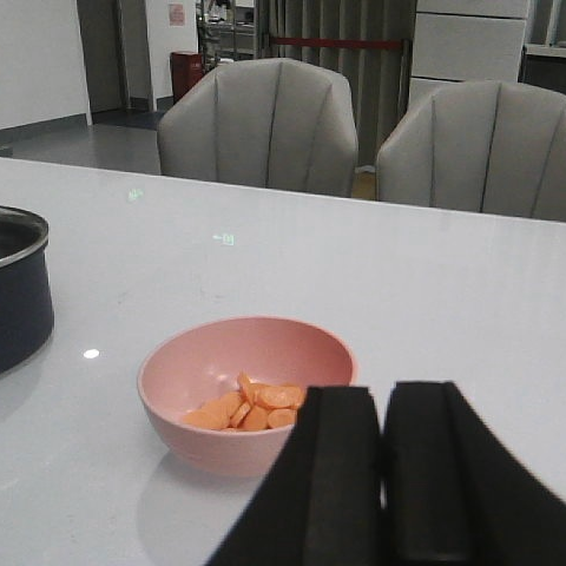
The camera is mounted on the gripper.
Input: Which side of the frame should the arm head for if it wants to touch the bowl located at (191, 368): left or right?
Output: Left
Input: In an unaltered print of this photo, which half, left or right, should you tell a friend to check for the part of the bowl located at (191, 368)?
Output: Left
